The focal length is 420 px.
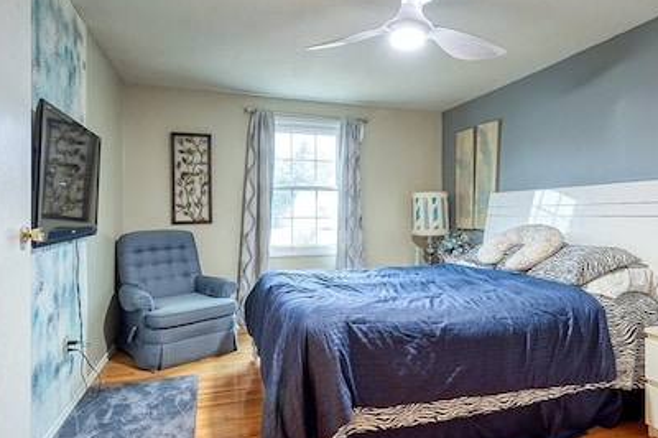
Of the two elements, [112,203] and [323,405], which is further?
[112,203]

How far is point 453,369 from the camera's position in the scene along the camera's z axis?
1.99m

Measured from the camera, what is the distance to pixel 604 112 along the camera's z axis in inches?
119

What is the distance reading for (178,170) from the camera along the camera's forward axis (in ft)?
14.2

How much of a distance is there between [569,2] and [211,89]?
3284 millimetres

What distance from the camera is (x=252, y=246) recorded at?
450 cm

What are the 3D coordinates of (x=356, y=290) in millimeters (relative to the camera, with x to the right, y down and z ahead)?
(173, 430, 2583)

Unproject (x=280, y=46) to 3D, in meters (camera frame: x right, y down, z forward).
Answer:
(-0.36, -1.31, 3.16)

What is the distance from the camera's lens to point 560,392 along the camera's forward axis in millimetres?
2181

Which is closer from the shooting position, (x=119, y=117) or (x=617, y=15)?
(x=617, y=15)

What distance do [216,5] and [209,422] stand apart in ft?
8.16

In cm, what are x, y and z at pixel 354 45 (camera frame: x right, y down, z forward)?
(20, -132, 313)

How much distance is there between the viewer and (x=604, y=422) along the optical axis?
237cm

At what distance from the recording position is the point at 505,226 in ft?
12.7

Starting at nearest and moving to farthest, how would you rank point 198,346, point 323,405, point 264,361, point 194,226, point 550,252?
point 323,405 < point 264,361 < point 550,252 < point 198,346 < point 194,226

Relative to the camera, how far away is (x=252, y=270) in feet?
14.7

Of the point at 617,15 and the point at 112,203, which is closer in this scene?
the point at 617,15

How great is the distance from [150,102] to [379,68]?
2316 mm

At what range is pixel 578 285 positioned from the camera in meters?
2.53

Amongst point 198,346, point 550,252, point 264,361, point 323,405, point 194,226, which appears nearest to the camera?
point 323,405

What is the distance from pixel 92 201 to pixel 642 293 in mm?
3375

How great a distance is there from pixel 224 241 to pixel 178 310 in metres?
1.23

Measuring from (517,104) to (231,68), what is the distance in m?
2.69
